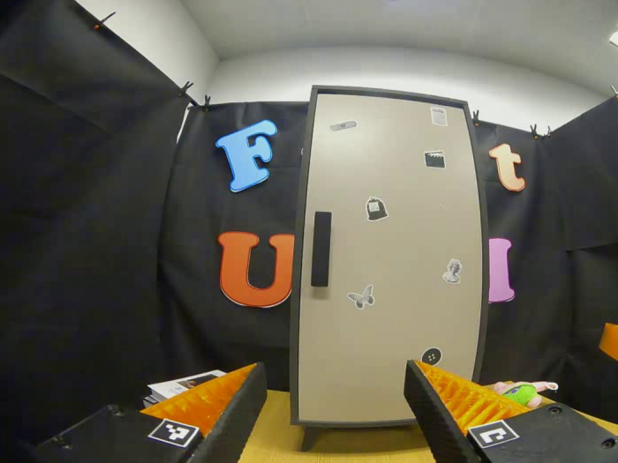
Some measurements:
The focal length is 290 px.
<question>If I'm looking through this camera, how far away is the dark vertical handle? Don't guess: give "unknown" if it isn't shown.</question>
<answer>48.7 centimetres.</answer>
<question>what's the real distance point (132, 99) to point (277, 85)</question>
<answer>107.3 centimetres.</answer>
<question>point (309, 41) or point (251, 202) nearer to camera</question>
<answer>Point (251, 202).</answer>
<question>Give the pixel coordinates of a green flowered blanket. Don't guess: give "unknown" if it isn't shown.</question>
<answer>unknown</answer>
